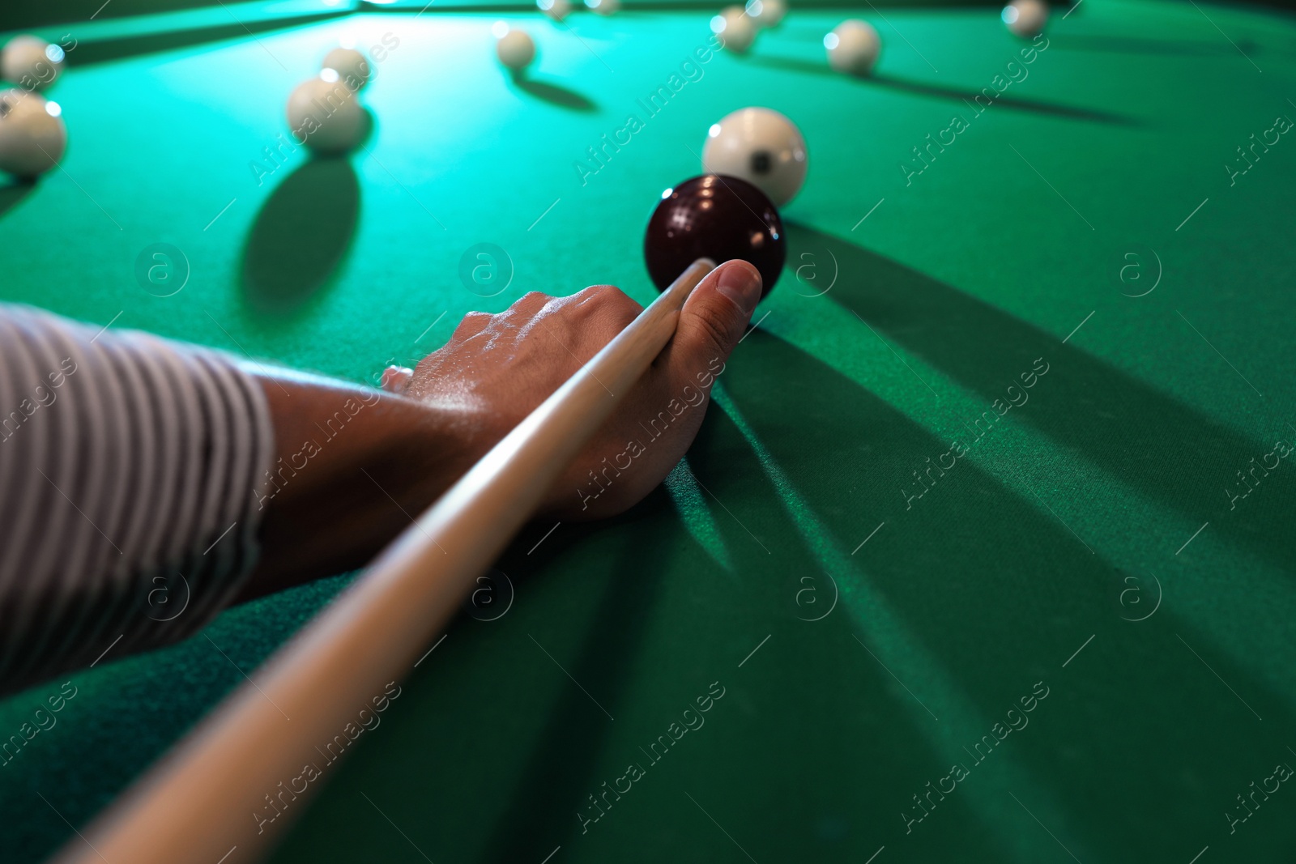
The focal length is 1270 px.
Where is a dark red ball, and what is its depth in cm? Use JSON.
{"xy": [714, 229], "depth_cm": 62.4}
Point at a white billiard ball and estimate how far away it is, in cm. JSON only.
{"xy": [758, 151], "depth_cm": 79.3}
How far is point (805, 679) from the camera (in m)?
0.40
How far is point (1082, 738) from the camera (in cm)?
37.8
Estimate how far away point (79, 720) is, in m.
0.40
